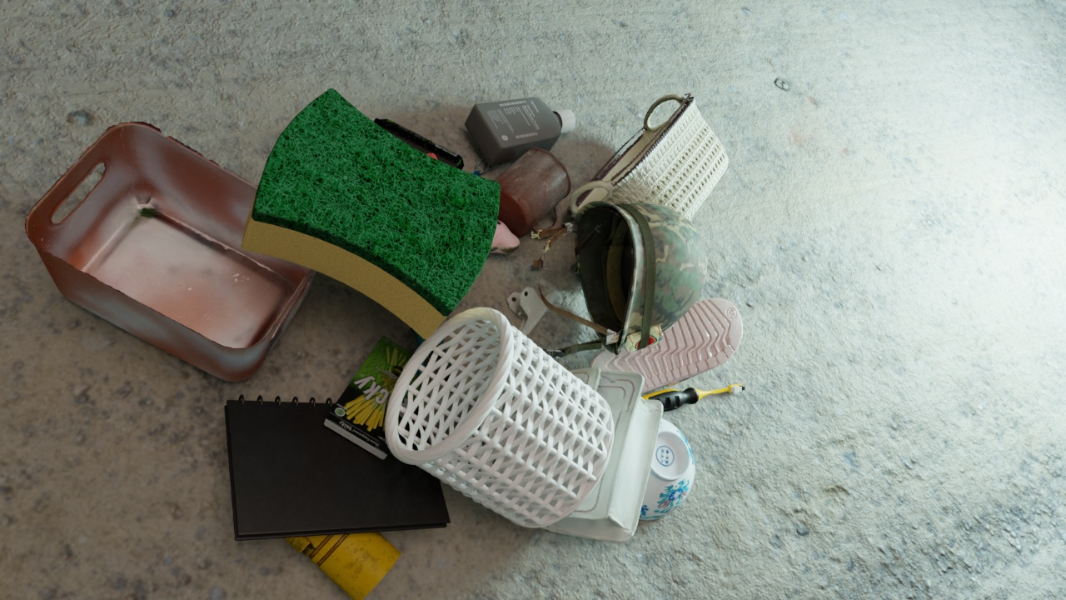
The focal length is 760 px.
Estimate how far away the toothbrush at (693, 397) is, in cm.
109.8
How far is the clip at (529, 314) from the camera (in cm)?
106.2
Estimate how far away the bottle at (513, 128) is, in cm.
116.2
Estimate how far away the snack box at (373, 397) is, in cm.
91.5
